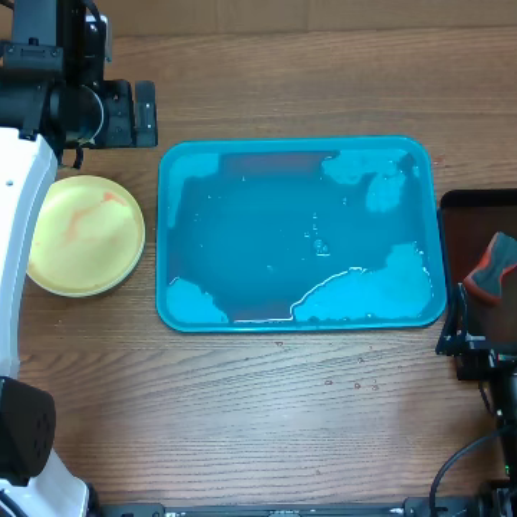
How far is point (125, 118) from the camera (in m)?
0.665
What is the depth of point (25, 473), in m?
0.470
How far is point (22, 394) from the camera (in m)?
0.449
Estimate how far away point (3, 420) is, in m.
0.420
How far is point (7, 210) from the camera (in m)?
0.461
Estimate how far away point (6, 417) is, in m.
0.424
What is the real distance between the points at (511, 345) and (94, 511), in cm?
47.5
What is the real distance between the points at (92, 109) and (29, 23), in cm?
10.1
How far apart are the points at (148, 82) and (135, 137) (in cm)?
5.9
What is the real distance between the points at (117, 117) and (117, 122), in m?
0.006
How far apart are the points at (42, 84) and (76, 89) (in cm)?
5.1
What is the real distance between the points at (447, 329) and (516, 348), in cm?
7.6
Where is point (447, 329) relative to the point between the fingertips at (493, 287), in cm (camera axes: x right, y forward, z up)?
-5.8, -1.6, -4.6
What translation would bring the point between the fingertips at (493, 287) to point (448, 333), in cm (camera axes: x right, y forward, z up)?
-5.6, -1.6, -5.1
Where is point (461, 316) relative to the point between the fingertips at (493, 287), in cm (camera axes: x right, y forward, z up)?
-5.3, -4.9, -2.8
